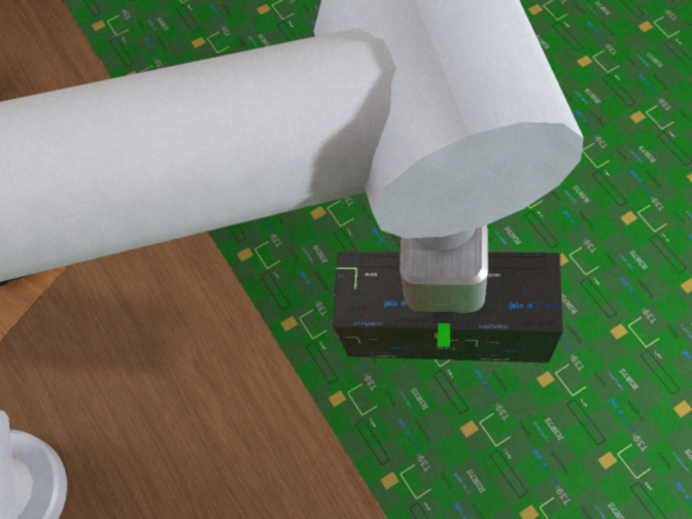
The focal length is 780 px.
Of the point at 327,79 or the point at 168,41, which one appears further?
the point at 168,41

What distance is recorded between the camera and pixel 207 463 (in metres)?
0.85

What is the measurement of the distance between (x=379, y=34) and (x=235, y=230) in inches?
58.21

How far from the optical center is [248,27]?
2026 millimetres

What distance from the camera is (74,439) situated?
0.86 metres

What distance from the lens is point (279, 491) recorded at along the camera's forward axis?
840 millimetres

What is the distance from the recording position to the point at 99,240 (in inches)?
12.61

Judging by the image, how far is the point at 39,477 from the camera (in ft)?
2.65

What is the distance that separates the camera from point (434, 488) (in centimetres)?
157.0

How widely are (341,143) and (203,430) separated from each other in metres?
0.61

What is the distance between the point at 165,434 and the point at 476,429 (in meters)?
0.90

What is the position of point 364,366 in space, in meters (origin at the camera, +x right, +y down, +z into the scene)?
(0.038, 0.228, 1.668)

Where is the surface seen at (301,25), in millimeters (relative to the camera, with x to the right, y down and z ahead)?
(-117, -614, 2029)

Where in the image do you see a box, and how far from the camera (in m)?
(483, 335), 0.593 m

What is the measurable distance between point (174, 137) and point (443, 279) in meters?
0.23

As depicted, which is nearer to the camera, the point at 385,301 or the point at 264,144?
the point at 264,144

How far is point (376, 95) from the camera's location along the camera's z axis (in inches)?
12.99
